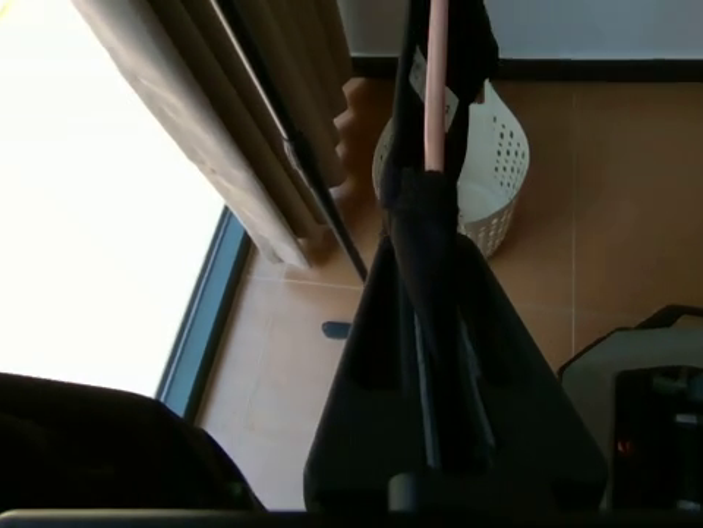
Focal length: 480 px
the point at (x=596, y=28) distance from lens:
131.9 centimetres
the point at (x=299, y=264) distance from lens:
140.0 centimetres
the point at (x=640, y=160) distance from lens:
130.8 centimetres
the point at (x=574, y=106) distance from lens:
143.4 centimetres
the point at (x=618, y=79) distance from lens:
142.2 centimetres
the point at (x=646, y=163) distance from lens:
129.9 centimetres
